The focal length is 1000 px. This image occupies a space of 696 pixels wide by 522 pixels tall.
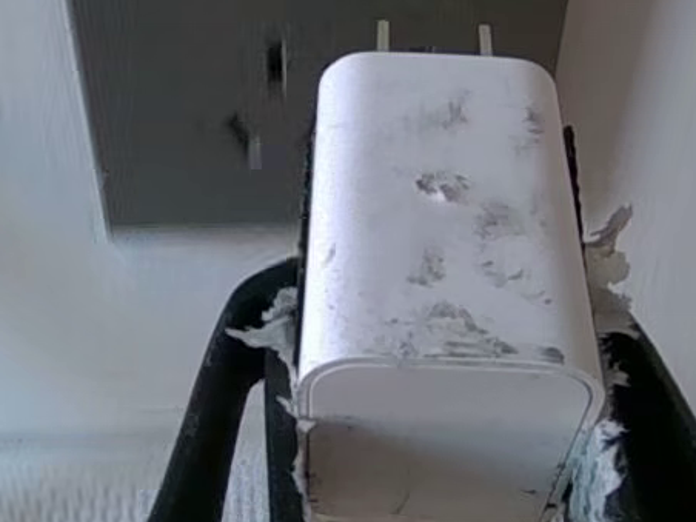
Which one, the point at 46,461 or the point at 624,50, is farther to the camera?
the point at 46,461

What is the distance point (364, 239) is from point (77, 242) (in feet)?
0.44

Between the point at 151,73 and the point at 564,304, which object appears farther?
the point at 151,73

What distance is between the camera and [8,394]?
240 mm

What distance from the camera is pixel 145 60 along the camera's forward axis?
18.4 centimetres

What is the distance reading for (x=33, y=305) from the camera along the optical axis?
0.23 m

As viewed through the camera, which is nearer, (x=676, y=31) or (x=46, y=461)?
(x=676, y=31)

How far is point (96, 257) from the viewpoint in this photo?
22.0 centimetres

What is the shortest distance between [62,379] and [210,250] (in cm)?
5.3

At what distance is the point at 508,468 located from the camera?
0.326 ft

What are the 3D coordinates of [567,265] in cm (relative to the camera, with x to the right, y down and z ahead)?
(2.1, 0.1, 9.8)

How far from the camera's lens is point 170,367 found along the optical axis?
24.1cm

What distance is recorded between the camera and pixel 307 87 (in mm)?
190

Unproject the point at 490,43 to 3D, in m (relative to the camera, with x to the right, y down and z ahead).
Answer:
(0.026, -0.039, 0.186)

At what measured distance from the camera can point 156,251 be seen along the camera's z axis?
0.720 feet

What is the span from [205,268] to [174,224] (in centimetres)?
1.9

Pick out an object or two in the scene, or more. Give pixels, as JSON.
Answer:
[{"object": "white adapter", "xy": [442, 239]}]

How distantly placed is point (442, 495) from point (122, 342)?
146mm
